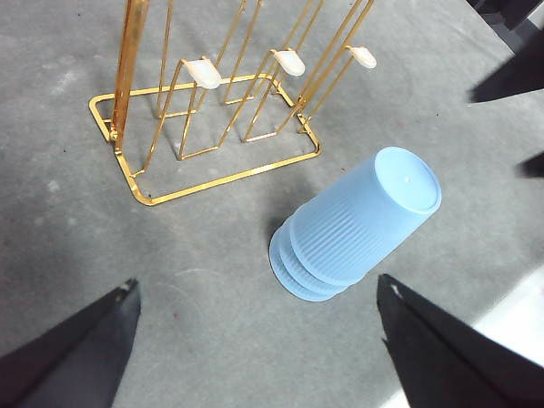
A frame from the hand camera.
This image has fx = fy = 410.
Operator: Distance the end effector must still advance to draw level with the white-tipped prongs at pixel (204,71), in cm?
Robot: The white-tipped prongs at pixel (204,71) is 17.7 centimetres ahead.
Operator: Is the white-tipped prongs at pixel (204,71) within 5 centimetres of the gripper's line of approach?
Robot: no
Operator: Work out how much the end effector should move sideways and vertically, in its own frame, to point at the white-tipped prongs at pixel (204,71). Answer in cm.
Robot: In the gripper's own frame, pointing the fingers straight at the white-tipped prongs at pixel (204,71) calls for a shift of 3.8 centimetres left and 4.9 centimetres up.
